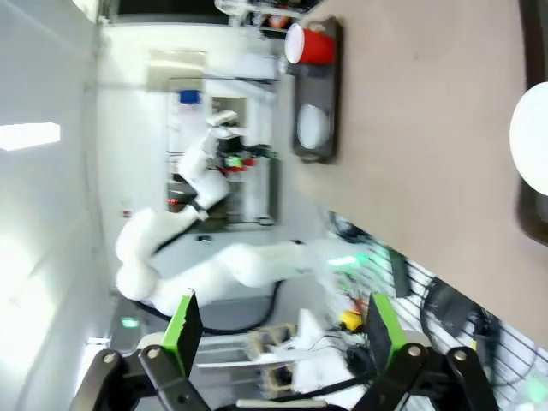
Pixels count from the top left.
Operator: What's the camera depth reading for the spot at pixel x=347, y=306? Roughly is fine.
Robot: 1032 mm
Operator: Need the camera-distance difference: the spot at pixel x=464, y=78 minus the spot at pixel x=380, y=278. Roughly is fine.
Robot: -486 mm
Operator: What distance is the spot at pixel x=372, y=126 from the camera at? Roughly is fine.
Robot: 603 mm
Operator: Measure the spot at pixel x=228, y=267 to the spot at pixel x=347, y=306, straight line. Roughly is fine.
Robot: 451 mm
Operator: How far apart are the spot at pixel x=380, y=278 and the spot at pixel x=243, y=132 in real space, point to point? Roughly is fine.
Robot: 3411 mm
